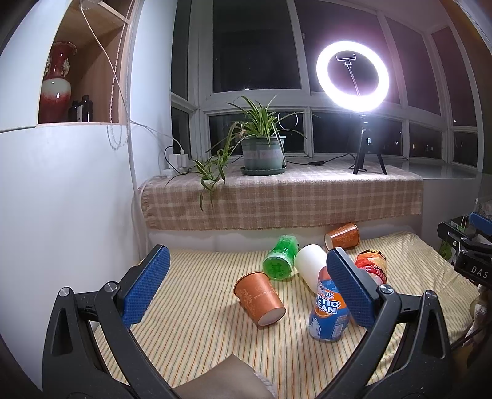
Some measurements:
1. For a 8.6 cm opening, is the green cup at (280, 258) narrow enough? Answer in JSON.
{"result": true}
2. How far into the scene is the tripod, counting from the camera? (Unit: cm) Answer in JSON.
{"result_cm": 47.3}
